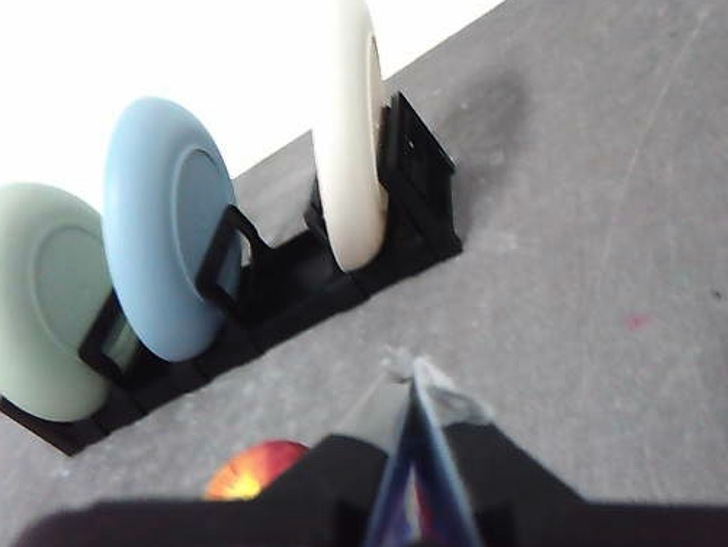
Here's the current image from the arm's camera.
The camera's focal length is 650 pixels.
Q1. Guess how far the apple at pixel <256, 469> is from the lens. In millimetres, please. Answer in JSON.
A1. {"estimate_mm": 308}

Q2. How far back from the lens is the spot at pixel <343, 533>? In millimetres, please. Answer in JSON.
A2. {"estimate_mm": 63}

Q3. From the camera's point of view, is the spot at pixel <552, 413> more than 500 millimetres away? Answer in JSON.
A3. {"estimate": false}

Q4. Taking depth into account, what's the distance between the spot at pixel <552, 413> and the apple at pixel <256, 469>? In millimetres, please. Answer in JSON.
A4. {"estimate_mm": 138}

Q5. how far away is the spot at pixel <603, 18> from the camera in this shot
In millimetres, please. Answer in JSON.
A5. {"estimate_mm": 526}

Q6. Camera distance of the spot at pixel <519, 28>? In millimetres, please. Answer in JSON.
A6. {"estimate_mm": 622}

